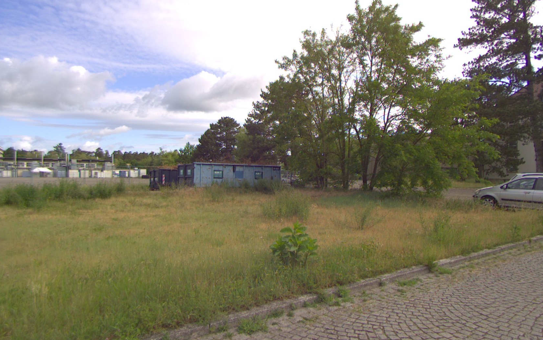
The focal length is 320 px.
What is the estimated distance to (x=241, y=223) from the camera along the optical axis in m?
8.94

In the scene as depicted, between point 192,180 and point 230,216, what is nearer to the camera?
point 230,216

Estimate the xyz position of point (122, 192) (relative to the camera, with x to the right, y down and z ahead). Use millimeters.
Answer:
(-7003, 1030, 14812)

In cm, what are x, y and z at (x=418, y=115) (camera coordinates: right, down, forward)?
(659, -233, 1464)

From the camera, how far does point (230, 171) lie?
20.1 m

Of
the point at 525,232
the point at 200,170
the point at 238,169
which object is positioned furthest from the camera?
the point at 238,169

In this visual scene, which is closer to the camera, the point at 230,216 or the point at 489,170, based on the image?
the point at 230,216

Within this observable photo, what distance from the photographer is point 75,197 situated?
13.3 metres

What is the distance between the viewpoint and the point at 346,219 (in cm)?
953

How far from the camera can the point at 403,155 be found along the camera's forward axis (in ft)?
43.9

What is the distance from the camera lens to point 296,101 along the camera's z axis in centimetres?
1947

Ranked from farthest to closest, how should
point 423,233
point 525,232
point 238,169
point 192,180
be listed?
point 238,169
point 192,180
point 525,232
point 423,233

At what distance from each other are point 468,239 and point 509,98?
28.9m

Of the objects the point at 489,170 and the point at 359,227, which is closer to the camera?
the point at 359,227

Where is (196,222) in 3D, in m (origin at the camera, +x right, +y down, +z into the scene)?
(-2.09, 1.41, 8.89)

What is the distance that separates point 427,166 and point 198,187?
11.0m

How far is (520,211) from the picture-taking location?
10.1 meters

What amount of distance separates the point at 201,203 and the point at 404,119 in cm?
966

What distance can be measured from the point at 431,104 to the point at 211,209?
381 inches

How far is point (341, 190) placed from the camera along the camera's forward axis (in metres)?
16.2

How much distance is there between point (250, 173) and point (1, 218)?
543 inches

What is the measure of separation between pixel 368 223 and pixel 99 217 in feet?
26.0

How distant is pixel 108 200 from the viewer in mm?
13238
